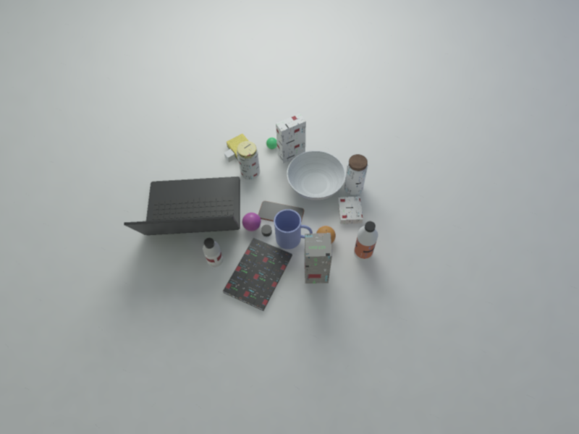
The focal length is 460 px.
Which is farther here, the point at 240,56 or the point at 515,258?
the point at 240,56

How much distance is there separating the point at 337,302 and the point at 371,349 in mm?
161

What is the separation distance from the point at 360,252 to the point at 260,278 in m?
0.31

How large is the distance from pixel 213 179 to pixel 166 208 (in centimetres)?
18.6

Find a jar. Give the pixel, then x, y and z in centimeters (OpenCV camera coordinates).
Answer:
(355, 174), at (20.8, -13.3, 143.7)

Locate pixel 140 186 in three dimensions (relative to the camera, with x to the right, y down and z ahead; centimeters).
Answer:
(-51.3, -10.3, 157.4)

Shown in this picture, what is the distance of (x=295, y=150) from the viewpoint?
158.8cm

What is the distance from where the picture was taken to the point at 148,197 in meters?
1.54

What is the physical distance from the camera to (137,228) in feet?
4.44

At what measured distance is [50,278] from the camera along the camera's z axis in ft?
4.61

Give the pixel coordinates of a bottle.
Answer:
(212, 252)

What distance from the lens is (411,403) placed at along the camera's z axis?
1200 millimetres

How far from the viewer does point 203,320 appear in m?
1.32

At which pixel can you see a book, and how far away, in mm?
(258, 274), 1382 mm

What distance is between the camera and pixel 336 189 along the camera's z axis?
151.6cm

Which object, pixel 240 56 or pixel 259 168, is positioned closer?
pixel 259 168

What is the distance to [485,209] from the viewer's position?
150.2cm

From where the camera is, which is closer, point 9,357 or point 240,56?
point 9,357

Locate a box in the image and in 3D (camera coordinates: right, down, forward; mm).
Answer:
(318,257), at (77, 110, 1228)

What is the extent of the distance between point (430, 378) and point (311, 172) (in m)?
0.75

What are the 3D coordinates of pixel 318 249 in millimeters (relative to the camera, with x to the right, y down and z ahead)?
(79, 87, 1233)
